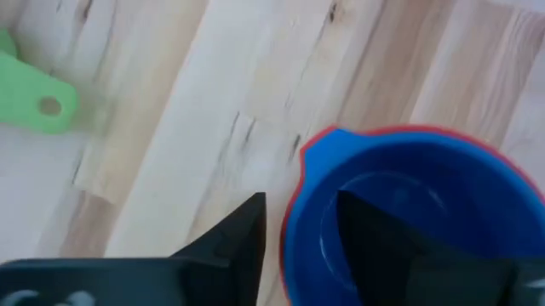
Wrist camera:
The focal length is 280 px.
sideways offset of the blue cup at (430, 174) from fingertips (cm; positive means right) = 5.4
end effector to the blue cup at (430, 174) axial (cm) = 0.8
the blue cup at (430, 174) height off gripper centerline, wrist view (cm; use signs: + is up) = 0.9
